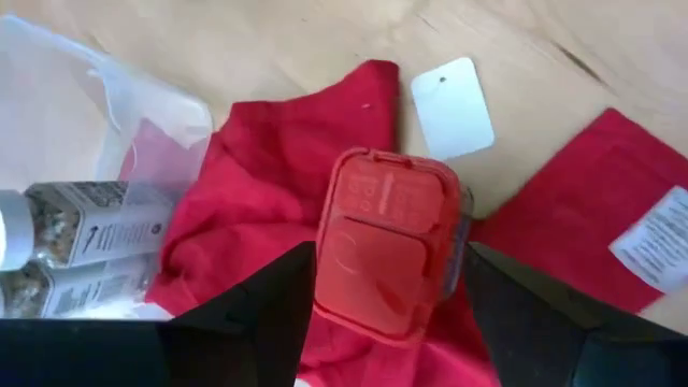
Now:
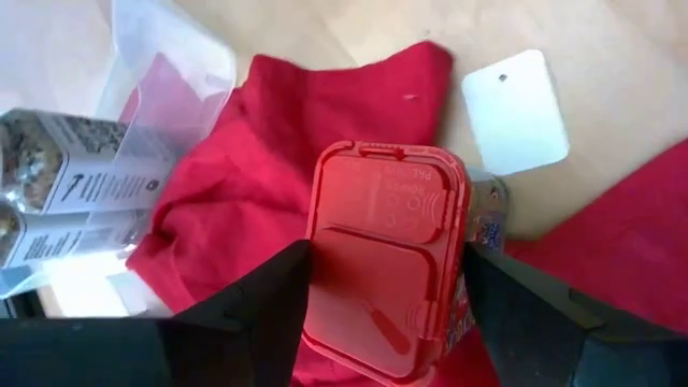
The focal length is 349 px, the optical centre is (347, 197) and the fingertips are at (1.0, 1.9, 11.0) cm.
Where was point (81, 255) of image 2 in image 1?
[102, 304]
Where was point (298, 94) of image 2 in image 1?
[272, 125]
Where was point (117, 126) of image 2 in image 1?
[118, 184]
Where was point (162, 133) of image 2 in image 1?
[158, 183]
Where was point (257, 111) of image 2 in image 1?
[239, 147]
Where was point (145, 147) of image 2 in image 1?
[146, 196]
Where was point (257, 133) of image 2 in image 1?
[241, 165]
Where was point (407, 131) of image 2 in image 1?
[370, 135]
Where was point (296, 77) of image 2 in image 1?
[268, 112]
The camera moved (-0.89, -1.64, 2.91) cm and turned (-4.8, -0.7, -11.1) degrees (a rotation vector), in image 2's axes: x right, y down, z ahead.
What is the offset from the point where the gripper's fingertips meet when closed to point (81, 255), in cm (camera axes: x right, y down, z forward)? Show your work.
Same point in image 1: (102, 304)
Lens distortion: small
With the camera's turn undone = (102, 304) rotated by (4.8, 0.7, 11.1) degrees = (99, 225)
Disparity in y = 225 - 255 = -30 px
Pixels from centre = 225 - 197 = 28 px
Depth = (focal length × move down - pixels from centre × move ahead) / disparity = (349 × (-1.64) - 28 × 2.91) / (-30) = (-572.36 - 81.48) / (-30) = -653.84 / (-30) = 21.8 cm
Right of the camera ≈ -16.8 cm
Down from the camera ≈ 3.7 cm
From the fingertips = (right, down, depth) - fingertips = (-16.8, 3.7, 21.8) - (1.0, 1.9, 11.0) = (-17.8, 1.8, 10.8) cm
Between the fingers? no
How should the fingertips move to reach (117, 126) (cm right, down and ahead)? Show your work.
Same point in image 1: (118, 184)
Lens distortion: small
With the camera's turn undone = (118, 184) rotated by (4.8, 0.7, 11.1) degrees = (131, 111)
Disparity in y = 111 - 126 = -15 px
Pixels from centre = 111 - 197 = -86 px
Depth = (focal length × move down - pixels from centre × move ahead) / disparity = (349 × (-1.64) - (-86) × 2.91) / (-15) = (-572.36 - (-250.26)) / (-15) = -322.1 / (-15) = 21.5 cm
Right of the camera = (x - centre x) × depth / focal length = (117 - 347) × 21.5 / 349 = -14.2 cm
Down from the camera = (y - centre y) × depth / focal length = (126 - 197) × 21.5 / 349 = -4.4 cm
From the fingertips = (right, down, depth) - fingertips = (-14.2, -4.4, 21.5) - (1.0, 1.9, 11.0) = (-15.2, -6.3, 10.5) cm
Between the fingers? no
